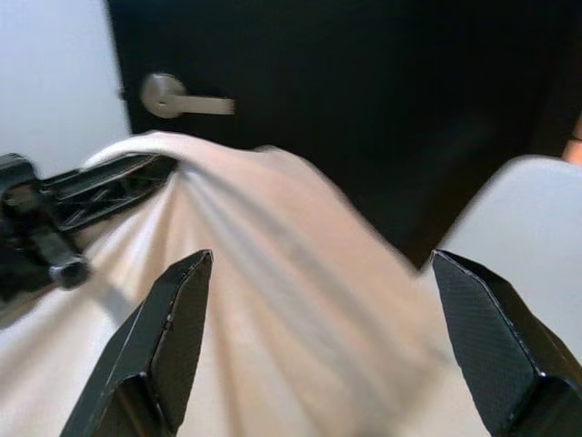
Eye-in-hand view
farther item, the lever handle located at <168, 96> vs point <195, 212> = The lever handle located at <168, 96>.
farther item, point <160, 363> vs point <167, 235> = Point <167, 235>.
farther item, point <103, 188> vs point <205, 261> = Point <103, 188>.
